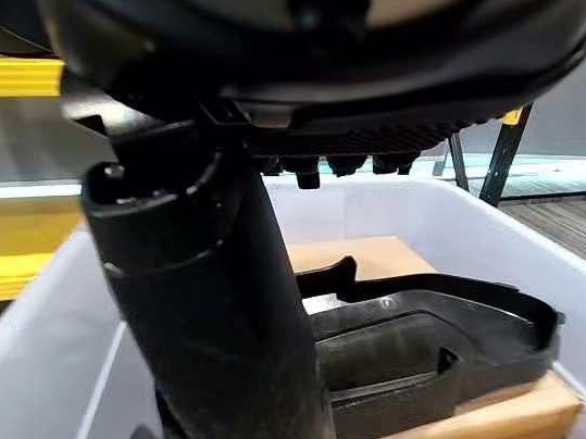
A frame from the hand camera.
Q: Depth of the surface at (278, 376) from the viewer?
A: 2.9 in.
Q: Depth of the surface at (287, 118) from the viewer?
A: 2.4 in.
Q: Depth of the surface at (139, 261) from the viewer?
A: 2.3 in.
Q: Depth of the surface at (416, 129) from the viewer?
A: 2.6 in.
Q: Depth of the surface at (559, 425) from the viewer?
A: 7.3 in.
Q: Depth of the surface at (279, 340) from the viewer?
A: 2.9 in.
